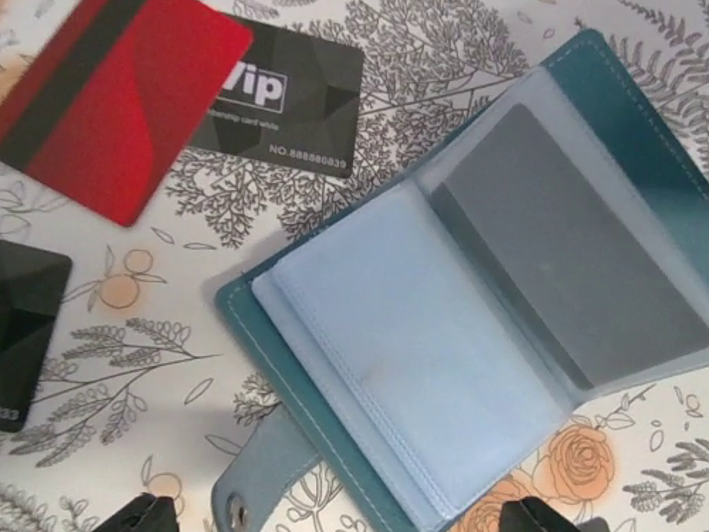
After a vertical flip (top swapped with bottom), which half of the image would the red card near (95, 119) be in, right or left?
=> Left.
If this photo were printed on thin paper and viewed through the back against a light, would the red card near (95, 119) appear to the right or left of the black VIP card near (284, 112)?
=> Right.
